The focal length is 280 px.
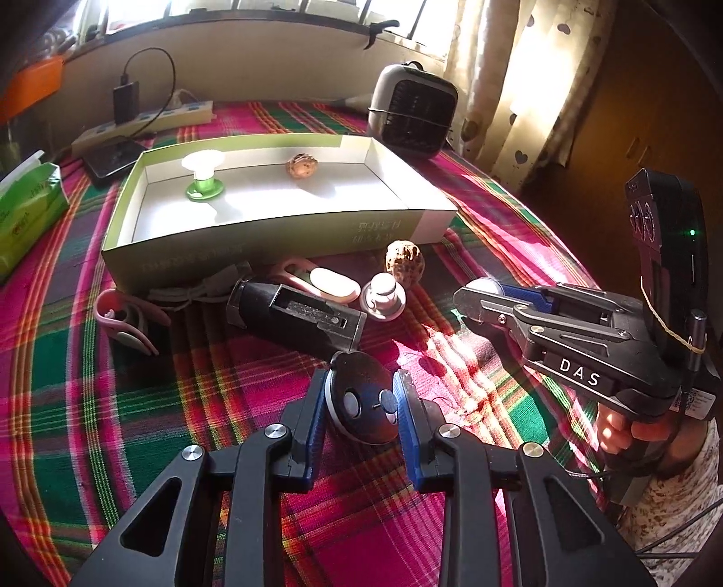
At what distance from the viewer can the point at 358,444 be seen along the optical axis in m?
0.115

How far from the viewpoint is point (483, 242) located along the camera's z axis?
0.260 metres

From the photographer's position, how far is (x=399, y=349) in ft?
0.502

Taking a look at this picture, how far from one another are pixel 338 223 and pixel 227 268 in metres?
0.070

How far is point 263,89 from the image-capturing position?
422mm

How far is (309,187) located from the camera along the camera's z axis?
0.232 meters

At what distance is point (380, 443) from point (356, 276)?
0.108 metres

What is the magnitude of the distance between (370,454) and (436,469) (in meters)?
0.055

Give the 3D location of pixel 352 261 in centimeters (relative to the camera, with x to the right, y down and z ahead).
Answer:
(-0.6, -3.1, 18.8)

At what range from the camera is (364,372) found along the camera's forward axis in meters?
0.114

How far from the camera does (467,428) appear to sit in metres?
0.131

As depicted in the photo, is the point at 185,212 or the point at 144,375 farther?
the point at 185,212

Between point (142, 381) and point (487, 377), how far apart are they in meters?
0.193

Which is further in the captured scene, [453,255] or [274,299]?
[453,255]

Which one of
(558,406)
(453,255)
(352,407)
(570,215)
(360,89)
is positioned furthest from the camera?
(570,215)

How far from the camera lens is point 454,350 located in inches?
6.39

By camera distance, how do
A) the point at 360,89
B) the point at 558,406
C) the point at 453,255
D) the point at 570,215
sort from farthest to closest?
1. the point at 570,215
2. the point at 360,89
3. the point at 453,255
4. the point at 558,406

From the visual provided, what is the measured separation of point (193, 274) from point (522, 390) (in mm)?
215

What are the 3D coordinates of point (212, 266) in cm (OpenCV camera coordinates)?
(-8.2, -2.3, 13.8)

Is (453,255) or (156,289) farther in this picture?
(453,255)

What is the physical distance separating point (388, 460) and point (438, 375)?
57 millimetres

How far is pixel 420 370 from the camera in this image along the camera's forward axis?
0.148m

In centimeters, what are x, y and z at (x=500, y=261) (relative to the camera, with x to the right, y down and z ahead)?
(13.7, -4.5, 24.7)
